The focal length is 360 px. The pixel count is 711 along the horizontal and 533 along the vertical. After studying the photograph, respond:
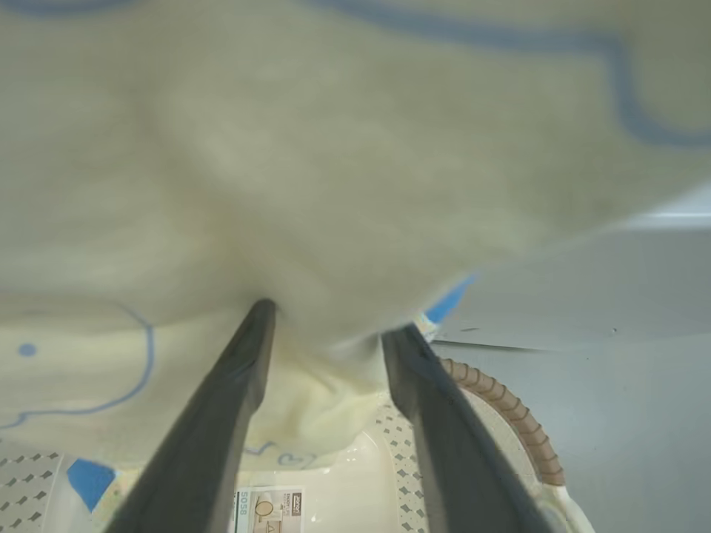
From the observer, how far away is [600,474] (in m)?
0.383

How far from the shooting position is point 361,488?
0.935 feet

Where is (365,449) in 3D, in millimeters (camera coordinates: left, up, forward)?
(-8, -144, 288)

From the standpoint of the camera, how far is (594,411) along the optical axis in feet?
1.333

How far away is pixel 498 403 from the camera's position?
18.5cm

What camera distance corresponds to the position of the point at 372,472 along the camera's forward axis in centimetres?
28.6

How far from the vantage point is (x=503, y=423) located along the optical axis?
187 millimetres

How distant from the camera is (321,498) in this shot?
0.906 ft

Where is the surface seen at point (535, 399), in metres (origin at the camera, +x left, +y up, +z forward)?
(-0.184, -0.136, 0.381)

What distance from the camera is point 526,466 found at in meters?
0.180

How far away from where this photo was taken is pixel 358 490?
28.4 centimetres

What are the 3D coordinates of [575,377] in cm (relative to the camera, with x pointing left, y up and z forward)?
(-24.0, -12.1, 40.8)
